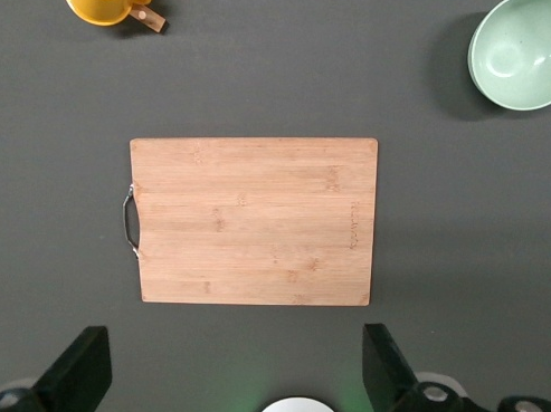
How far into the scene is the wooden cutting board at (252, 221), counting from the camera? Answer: 603 mm
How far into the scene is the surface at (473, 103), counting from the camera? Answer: 566 mm
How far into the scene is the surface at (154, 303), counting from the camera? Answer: 649 mm
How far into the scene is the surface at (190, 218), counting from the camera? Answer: 604 mm
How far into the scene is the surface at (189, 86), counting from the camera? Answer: 568 mm
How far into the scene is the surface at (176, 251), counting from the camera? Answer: 618 mm
